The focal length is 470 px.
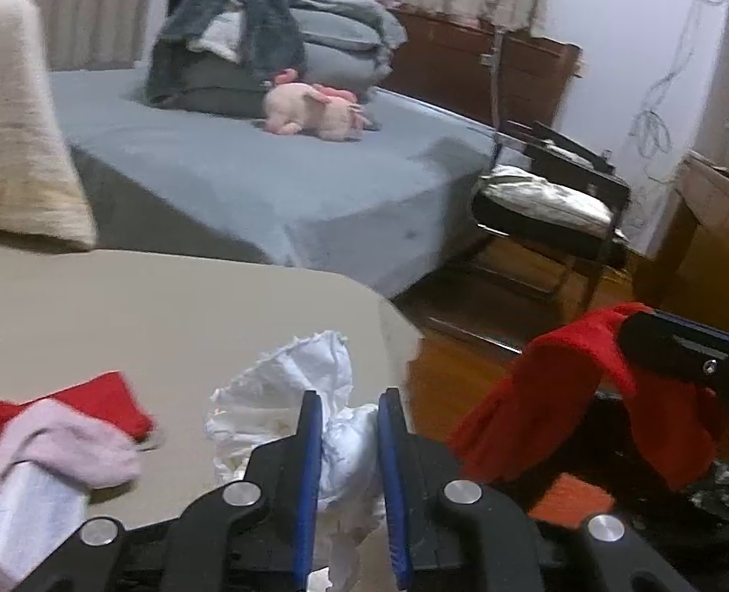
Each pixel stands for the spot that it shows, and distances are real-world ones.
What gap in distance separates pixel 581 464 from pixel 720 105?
89.80 inches

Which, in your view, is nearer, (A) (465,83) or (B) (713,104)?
(B) (713,104)

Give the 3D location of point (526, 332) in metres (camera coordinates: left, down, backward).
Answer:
(-0.547, 0.126, -1.521)

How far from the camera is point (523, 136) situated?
1.524 meters

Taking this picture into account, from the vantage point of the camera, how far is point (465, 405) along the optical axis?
116.5 cm

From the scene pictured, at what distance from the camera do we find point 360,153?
123.3 cm

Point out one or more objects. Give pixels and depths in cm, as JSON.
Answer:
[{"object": "bed", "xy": [257, 181], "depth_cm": 86.2}, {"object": "white box", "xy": [19, 519], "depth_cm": 16.7}, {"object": "pink toy", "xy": [312, 111], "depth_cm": 125.9}, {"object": "pink sock", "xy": [57, 451], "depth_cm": 21.1}, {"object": "crumpled white tissue", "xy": [296, 380], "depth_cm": 12.1}]

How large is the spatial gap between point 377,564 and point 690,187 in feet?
6.792

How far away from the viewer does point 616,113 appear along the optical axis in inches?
81.39

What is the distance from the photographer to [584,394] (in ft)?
0.540

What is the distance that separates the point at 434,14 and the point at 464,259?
152.3cm

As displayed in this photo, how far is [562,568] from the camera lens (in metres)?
0.064

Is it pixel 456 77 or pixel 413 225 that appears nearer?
pixel 413 225

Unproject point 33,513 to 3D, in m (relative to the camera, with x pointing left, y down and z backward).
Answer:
(0.171, 0.115, -0.179)

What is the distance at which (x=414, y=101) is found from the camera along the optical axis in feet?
7.697

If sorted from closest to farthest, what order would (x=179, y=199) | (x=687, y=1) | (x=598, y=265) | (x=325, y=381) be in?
(x=325, y=381) < (x=179, y=199) < (x=598, y=265) < (x=687, y=1)

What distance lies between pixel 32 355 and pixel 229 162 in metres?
0.696

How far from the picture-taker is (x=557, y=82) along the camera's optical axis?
2099 mm
